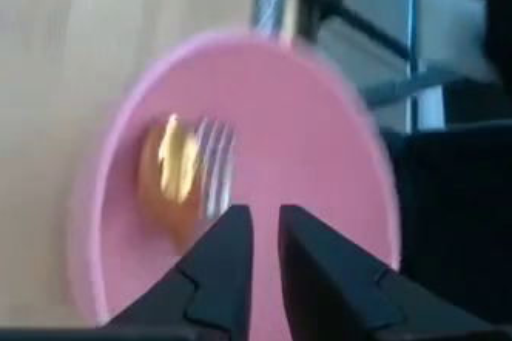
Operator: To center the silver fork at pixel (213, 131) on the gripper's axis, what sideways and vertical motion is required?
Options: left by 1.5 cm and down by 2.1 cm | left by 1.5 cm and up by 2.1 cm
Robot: left by 1.5 cm and down by 2.1 cm
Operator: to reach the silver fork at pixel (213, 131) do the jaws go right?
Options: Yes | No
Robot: No
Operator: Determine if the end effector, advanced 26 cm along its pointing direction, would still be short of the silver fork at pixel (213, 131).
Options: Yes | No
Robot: No
